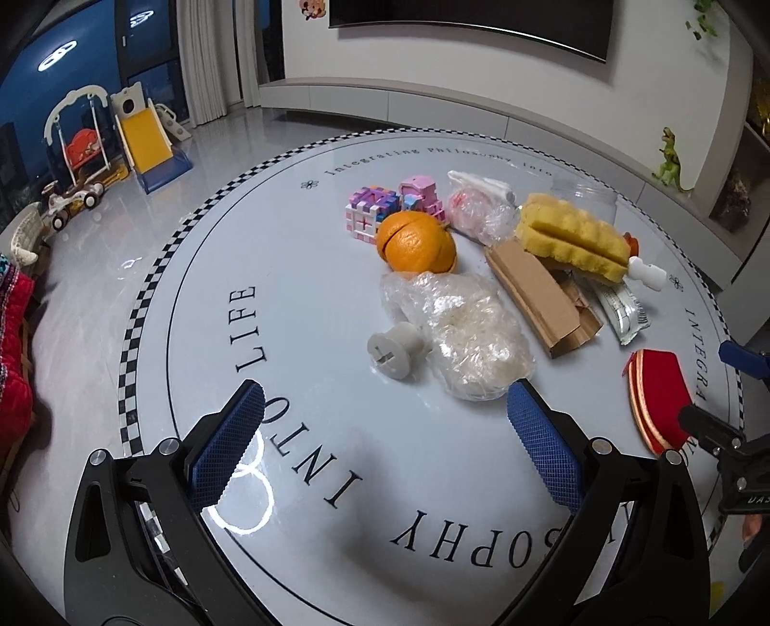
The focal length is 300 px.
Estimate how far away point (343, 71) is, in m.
1.58
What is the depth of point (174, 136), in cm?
189.0
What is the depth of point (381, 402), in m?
0.17
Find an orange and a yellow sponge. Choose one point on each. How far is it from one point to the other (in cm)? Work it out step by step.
Orange: at (413, 242), depth: about 21.1 cm
Yellow sponge: at (565, 233), depth: about 18.9 cm
Difference in the image plane: about 11.5 cm
Depth difference = 21.1 - 18.9 = 2.2 cm
Total distance = sqrt(difference in the image plane^2 + depth difference^2) = sqrt(11.5^2 + 2.2^2) = 11.7 cm
